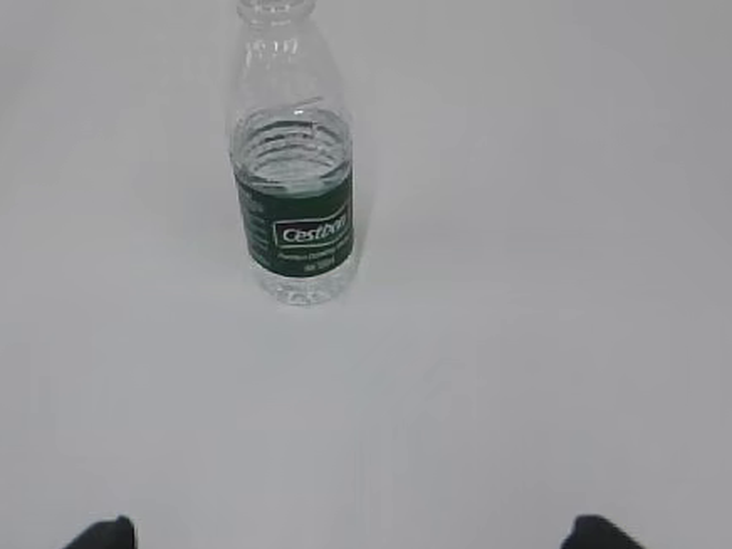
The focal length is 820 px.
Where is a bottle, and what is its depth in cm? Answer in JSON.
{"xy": [294, 177], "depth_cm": 38.4}
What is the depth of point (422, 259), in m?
0.470
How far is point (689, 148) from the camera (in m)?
0.520
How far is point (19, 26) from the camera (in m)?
0.632
